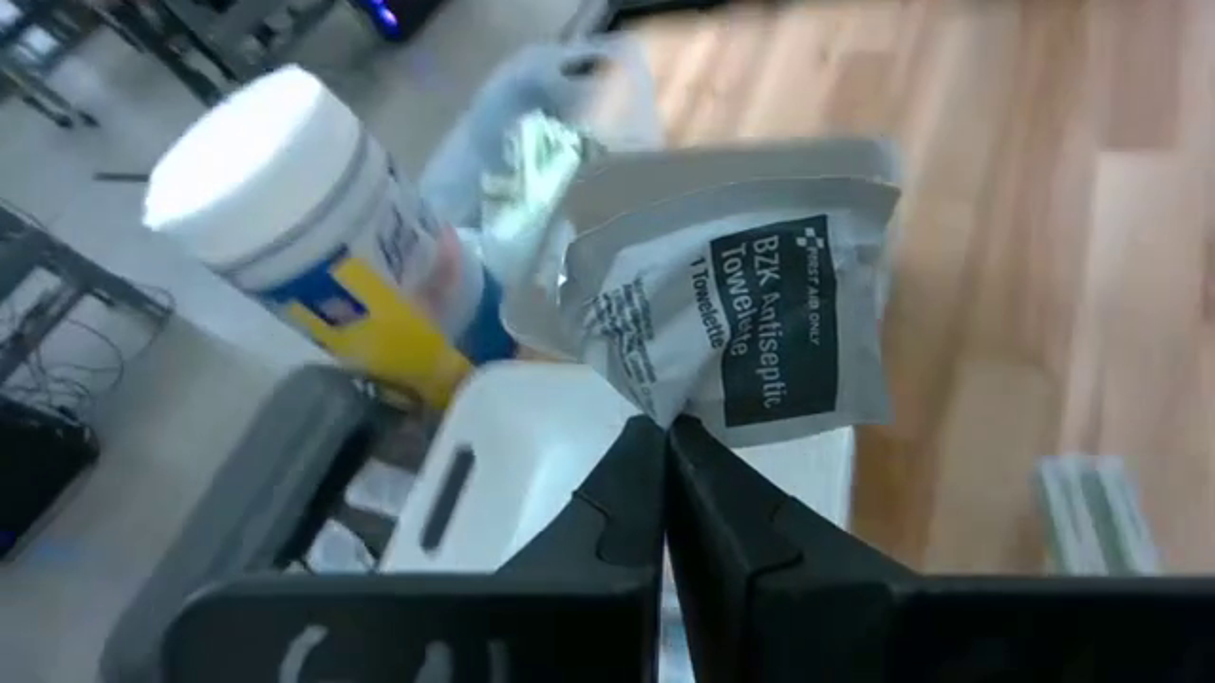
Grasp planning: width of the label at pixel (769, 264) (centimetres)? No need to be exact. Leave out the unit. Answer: 2
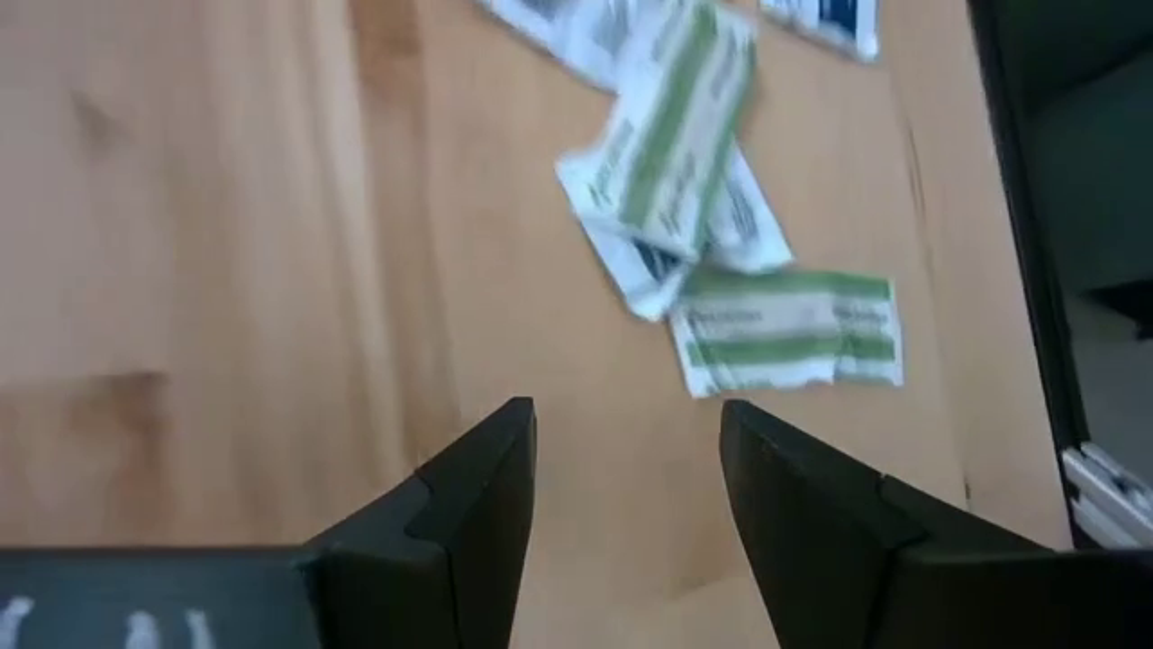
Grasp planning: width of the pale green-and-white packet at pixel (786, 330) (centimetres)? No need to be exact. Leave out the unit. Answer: 3
